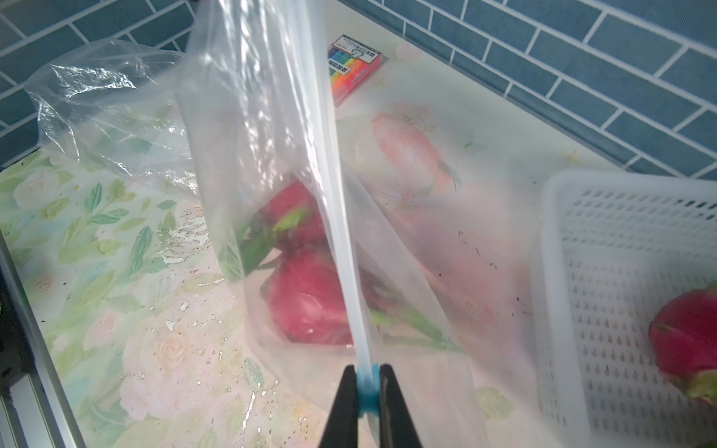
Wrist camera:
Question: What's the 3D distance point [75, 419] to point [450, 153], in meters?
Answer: 0.567 meters

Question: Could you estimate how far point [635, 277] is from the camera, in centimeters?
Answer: Its depth is about 31.5 centimeters.

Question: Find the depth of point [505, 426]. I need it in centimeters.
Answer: Estimated at 26.4 centimeters.

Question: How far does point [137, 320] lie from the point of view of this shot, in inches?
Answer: Around 12.4 inches.

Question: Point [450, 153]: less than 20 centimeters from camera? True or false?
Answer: False

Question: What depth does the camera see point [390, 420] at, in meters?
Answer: Approximately 0.067 meters.

